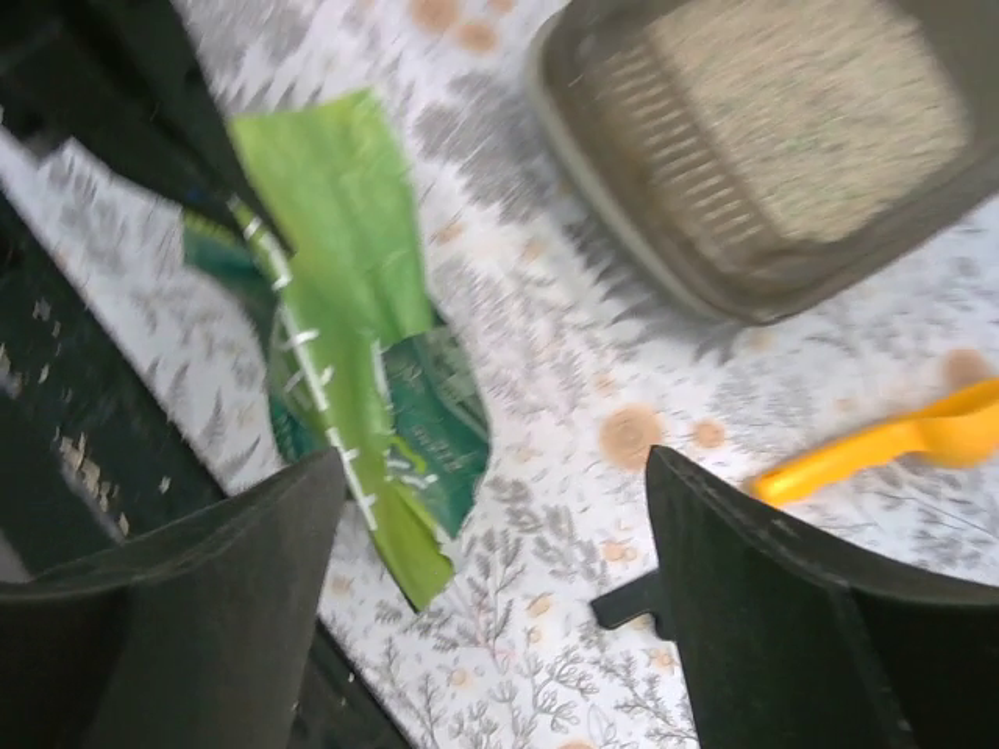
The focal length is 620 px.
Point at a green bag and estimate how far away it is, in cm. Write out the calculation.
Location: (369, 378)
Opposite edges: (265, 116), (422, 608)
Apparent size = √((422 − 265)² + (608 − 116)²) = 516 px
Physical size ≈ 21.6 cm
Depth = focal length × physical size / apparent size = 620 × 21.6 / 516 = 26.0 cm
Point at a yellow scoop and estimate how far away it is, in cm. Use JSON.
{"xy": [956, 433], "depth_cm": 39.2}
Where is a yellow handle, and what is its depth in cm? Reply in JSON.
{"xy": [876, 445], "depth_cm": 40.8}
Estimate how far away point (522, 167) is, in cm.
46.2
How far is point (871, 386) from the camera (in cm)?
45.0
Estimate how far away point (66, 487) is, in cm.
39.6
